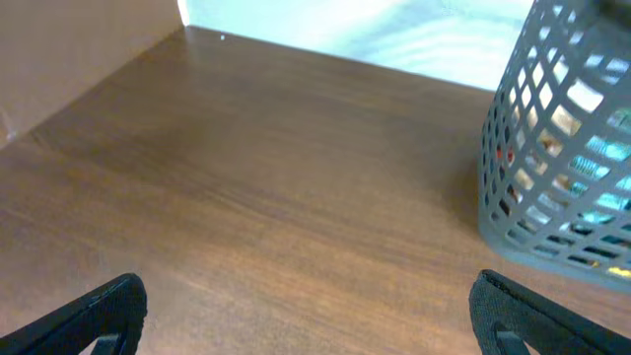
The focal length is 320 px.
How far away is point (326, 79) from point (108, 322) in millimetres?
575

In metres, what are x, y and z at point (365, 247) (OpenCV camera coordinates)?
(0.057, 0.080, 0.371)

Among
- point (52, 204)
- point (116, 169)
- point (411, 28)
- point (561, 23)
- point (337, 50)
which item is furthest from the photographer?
point (337, 50)

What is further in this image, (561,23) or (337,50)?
(337,50)

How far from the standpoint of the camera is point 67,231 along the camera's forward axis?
1.201 ft

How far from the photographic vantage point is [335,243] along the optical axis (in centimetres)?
37.4

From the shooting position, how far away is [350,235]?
0.382 meters

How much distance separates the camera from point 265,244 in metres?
0.368

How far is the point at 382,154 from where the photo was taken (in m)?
0.477

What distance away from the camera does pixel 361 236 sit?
15.01 inches

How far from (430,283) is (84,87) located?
61.2 centimetres

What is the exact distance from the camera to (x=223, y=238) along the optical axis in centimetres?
37.0

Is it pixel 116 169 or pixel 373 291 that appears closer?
pixel 373 291

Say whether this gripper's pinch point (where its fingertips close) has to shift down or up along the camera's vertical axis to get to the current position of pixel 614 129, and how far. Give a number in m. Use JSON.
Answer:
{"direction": "up", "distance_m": 0.066}

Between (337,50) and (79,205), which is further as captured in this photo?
(337,50)

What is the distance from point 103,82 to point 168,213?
0.338 meters

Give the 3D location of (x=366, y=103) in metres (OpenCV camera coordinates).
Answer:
(0.087, -0.131, 0.558)

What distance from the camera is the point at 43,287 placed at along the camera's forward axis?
323 millimetres

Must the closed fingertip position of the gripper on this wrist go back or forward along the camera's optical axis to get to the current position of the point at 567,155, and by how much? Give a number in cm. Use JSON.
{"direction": "forward", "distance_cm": 14.9}

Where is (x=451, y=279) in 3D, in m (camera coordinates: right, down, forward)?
(0.148, 0.111, 0.350)

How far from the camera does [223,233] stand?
14.73 inches

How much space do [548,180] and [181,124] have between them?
18.72 inches

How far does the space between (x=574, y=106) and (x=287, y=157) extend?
1.074ft

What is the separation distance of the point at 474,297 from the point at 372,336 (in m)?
0.243

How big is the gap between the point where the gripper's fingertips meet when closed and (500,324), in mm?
51

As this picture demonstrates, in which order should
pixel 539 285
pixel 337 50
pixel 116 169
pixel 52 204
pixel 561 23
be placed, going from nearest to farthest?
pixel 561 23 < pixel 539 285 < pixel 52 204 < pixel 116 169 < pixel 337 50

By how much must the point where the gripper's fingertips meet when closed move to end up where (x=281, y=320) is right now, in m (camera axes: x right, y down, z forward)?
(-0.033, 0.106, 0.218)
